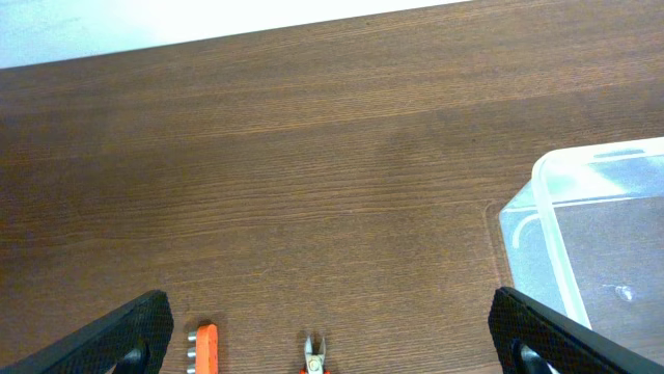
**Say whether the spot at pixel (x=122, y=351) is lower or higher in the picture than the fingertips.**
lower

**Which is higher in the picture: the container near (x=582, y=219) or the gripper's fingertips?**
the container near (x=582, y=219)

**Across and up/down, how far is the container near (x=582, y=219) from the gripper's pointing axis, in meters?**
right by 0.223 meters; down by 0.084 meters

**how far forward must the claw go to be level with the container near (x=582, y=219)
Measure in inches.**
7.3 inches

